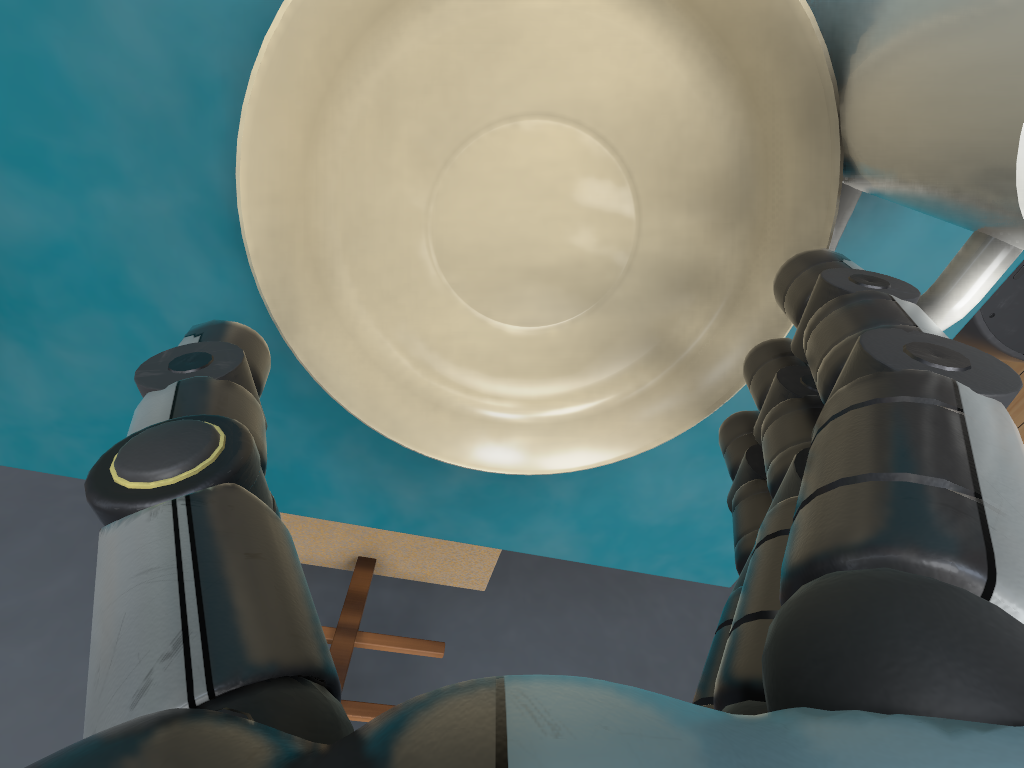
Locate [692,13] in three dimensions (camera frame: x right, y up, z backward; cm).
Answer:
(5.5, 11.2, -14.2)

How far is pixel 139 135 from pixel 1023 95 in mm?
258

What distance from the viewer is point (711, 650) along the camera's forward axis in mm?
107

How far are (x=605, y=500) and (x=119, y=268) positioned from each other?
278 millimetres

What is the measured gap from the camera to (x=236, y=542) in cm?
7.8

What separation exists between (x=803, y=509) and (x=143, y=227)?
0.826 ft

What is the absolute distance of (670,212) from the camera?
0.612 feet

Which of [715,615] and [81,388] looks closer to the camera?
[81,388]

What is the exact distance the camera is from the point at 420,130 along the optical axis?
0.555ft

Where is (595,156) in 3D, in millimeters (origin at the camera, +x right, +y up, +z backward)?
(32, 87, -179)

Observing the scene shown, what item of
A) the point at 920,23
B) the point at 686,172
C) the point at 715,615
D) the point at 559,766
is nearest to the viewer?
the point at 559,766

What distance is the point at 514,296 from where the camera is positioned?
0.688ft

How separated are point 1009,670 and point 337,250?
7.88 inches

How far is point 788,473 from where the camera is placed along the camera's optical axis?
104 mm

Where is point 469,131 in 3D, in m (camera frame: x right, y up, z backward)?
(-0.016, 0.093, -0.172)

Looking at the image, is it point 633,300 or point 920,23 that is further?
point 633,300

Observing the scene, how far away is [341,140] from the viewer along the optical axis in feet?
0.54

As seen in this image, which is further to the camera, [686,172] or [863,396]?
[686,172]

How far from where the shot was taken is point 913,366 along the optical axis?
7.8 centimetres

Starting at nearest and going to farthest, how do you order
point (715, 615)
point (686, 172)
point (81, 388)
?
point (686, 172) < point (81, 388) < point (715, 615)

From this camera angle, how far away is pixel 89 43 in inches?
6.43

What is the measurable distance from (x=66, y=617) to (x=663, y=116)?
1131mm

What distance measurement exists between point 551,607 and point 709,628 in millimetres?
399
